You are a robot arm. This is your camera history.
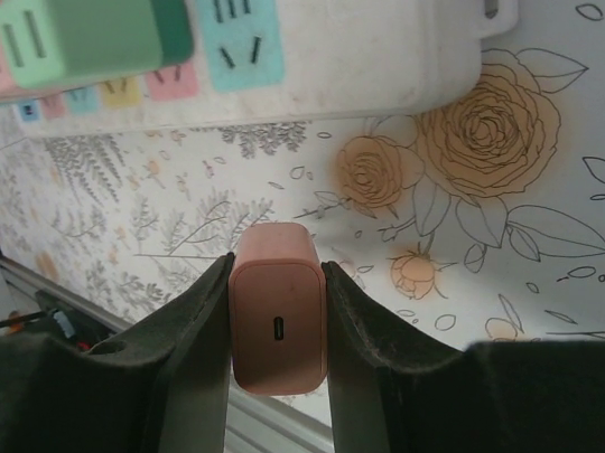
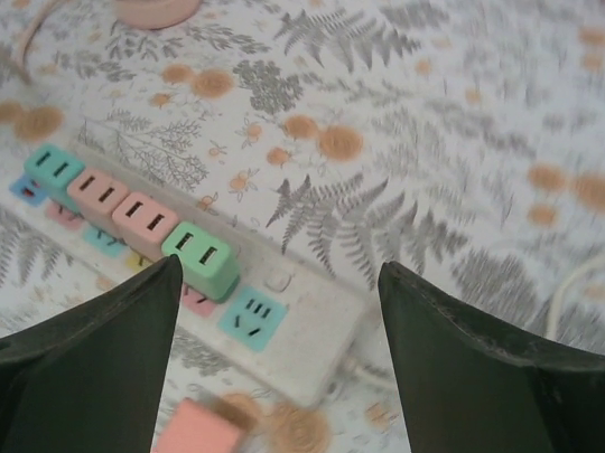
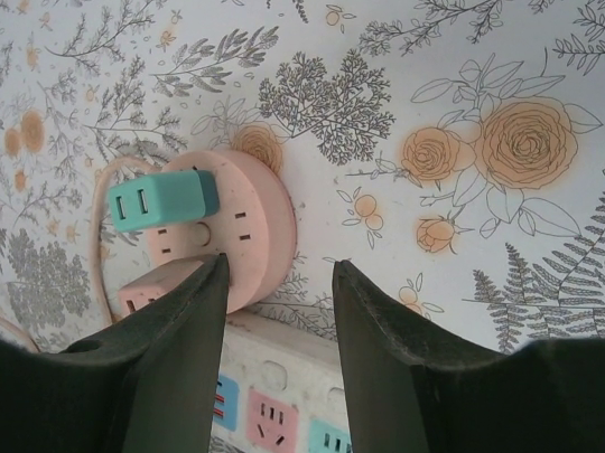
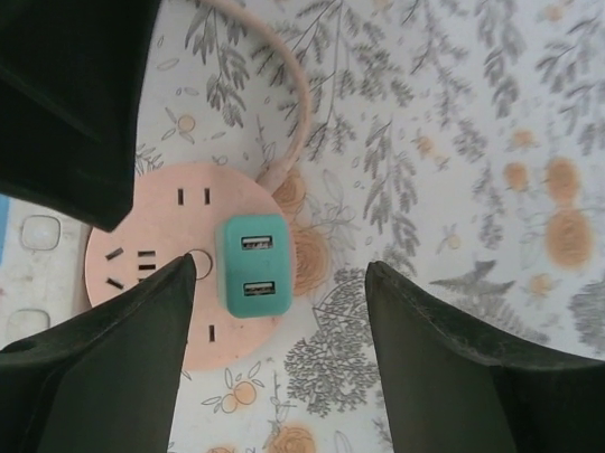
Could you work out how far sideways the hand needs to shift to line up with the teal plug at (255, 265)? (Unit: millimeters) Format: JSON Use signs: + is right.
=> {"right_mm": -10}
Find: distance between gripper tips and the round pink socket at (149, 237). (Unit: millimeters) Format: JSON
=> {"answer_mm": 86}
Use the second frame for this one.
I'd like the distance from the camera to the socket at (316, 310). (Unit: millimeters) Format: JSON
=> {"answer_mm": 288}
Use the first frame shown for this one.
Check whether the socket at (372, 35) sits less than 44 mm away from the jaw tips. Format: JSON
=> {"answer": false}
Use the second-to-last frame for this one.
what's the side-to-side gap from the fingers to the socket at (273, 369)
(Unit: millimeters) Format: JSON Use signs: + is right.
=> {"right_mm": -4}
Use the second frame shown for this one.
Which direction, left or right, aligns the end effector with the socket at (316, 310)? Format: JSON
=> {"answer": "right"}
